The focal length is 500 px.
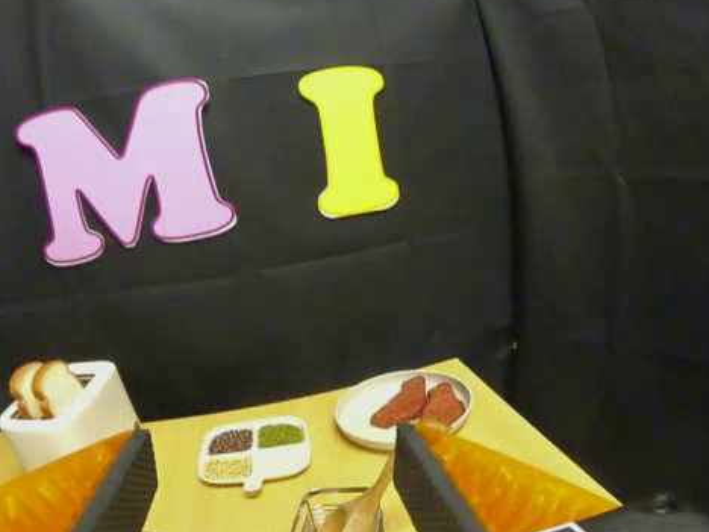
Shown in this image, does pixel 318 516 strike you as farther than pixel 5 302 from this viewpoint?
No

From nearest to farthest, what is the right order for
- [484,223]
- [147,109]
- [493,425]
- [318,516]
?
[318,516] → [493,425] → [147,109] → [484,223]

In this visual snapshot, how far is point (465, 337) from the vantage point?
3.616 feet

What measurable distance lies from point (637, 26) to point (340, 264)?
2.644 feet

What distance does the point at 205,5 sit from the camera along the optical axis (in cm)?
75.3

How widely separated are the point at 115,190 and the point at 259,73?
1.181 feet

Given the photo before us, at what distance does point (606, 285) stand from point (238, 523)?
83.3 cm

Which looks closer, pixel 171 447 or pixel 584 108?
pixel 171 447

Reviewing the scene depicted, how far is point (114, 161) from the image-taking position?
757 millimetres

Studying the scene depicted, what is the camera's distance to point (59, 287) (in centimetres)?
77.1

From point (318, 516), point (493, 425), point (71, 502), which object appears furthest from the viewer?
point (493, 425)

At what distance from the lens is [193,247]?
0.844 metres

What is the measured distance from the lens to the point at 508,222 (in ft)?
3.572

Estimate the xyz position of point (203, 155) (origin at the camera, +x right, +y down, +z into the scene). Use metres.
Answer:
(-0.265, -0.222, 0.814)

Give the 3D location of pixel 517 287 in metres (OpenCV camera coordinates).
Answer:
(0.395, 0.063, 1.131)

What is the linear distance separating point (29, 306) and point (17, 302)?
2.6 centimetres

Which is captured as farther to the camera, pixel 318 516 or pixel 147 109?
pixel 147 109

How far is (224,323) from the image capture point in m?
0.896

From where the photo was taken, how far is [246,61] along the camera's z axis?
2.647 ft

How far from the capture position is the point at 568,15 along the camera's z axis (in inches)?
32.33

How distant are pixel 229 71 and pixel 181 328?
21.69 inches

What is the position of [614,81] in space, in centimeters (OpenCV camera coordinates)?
(53.1, -38.4, 79.6)

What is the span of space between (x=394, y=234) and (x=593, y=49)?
60.5 cm
